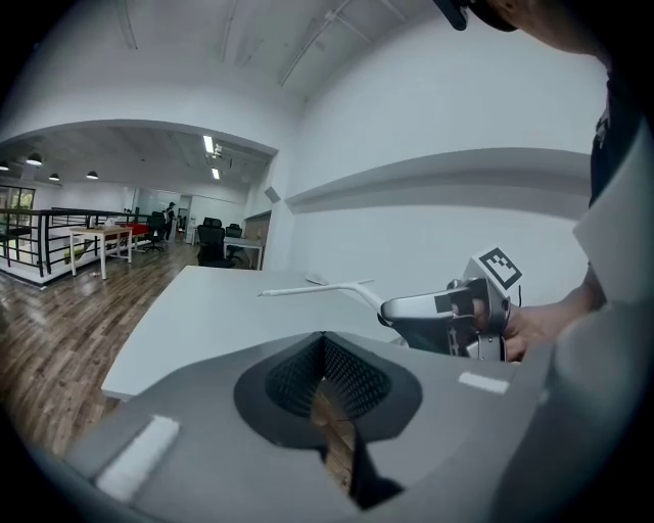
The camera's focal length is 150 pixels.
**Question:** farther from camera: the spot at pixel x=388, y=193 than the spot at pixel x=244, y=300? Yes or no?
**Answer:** yes

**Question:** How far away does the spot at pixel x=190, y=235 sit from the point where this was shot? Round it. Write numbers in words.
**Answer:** fourteen feet

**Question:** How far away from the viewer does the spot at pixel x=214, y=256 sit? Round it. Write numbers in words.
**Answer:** eight feet

